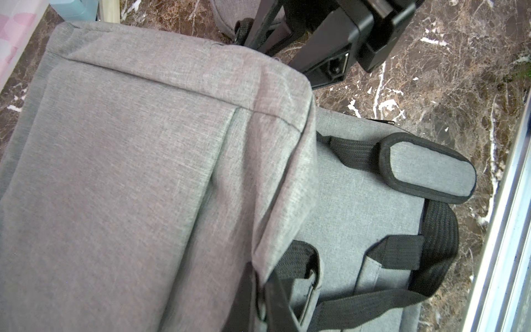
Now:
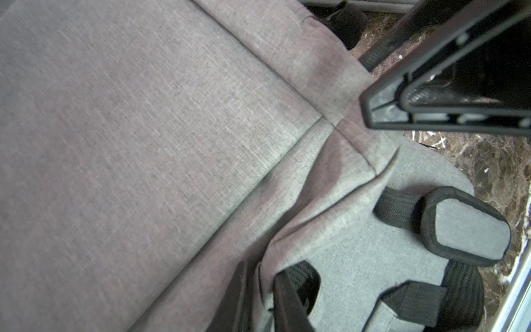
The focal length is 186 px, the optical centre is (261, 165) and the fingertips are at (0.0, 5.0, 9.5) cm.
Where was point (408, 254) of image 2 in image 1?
[383, 214]
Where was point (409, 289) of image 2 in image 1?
[389, 242]
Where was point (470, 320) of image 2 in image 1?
[449, 253]
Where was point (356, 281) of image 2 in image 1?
[342, 244]
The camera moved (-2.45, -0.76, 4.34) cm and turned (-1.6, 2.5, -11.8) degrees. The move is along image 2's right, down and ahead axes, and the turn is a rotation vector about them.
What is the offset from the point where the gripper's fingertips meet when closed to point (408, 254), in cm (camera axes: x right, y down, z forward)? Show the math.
Match in image 1: (383, 214)
Lens distortion: small
Without the rotation = (383, 214) rotated by (1.6, -2.5, 11.8) degrees = (359, 230)
Shift in x = 359 - 408 = -49 px
Pixels from centre = 359 - 261 = 98 px
Depth = (focal length * move right - pixels from centre * move ahead) / shift = (186 * (-2.45) - 98 * 4.34) / (-49) = (-455.7 - 425.32) / (-49) = -881.02 / (-49) = 18.0 cm
Right of the camera ~ 14.3 cm
Down from the camera ~ 8.2 cm
Offset = (right, down, depth) - fingertips = (14.3, 8.2, 18.0) - (0.0, 5.0, 9.5) = (14.3, 3.2, 8.5) cm
Between the fingers? no
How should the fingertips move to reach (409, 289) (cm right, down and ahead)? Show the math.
Match in image 1: (389, 242)
Lens distortion: small
Without the rotation = (389, 242) rotated by (1.6, -2.5, 11.8) degrees = (359, 257)
Shift in x = 359 - 409 = -50 px
Pixels from centre = 359 - 261 = 98 px
Depth = (focal length * move right - pixels from centre * move ahead) / shift = (186 * (-2.45) - 98 * 4.34) / (-50) = (-455.7 - 425.32) / (-50) = -881.02 / (-50) = 17.6 cm
Right of the camera ~ 14.1 cm
Down from the camera ~ 11.0 cm
Offset = (right, down, depth) - fingertips = (14.1, 11.0, 17.6) - (0.0, 5.0, 9.5) = (14.1, 6.0, 8.1) cm
Between the fingers? no
